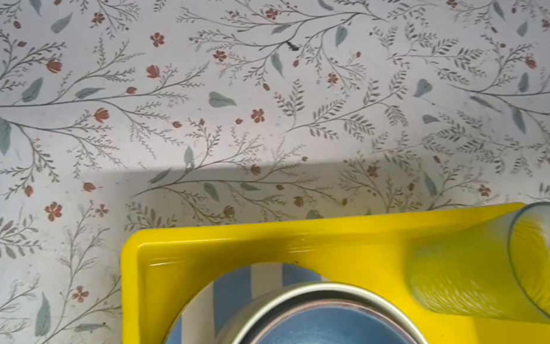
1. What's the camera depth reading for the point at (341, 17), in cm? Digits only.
52.7
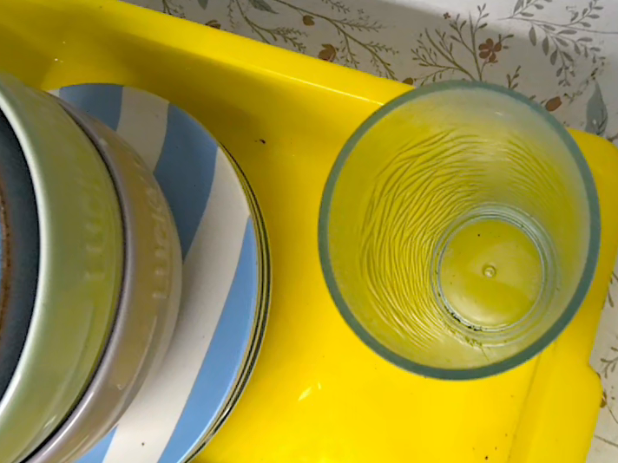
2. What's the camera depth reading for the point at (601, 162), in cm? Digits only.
19.4
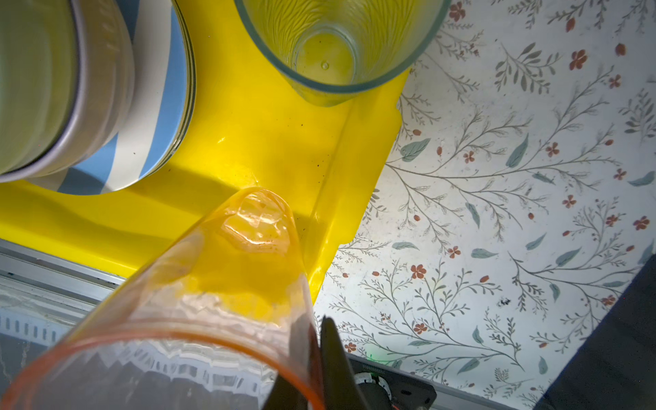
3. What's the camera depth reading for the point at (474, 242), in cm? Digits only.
26.7
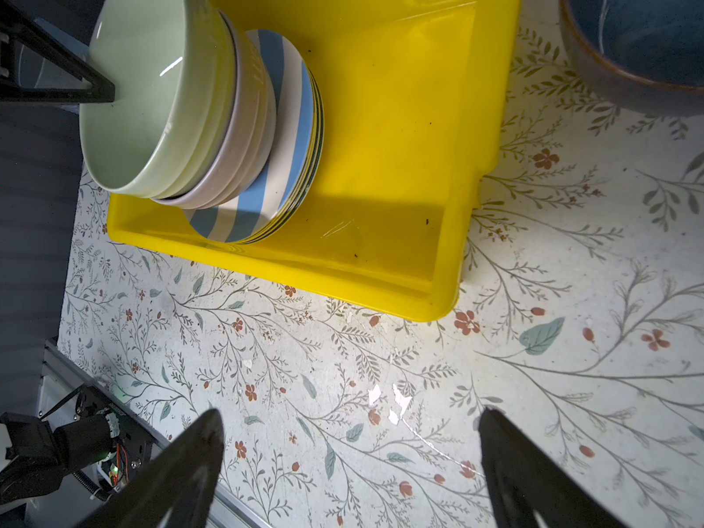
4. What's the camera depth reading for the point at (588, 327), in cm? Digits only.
19.7
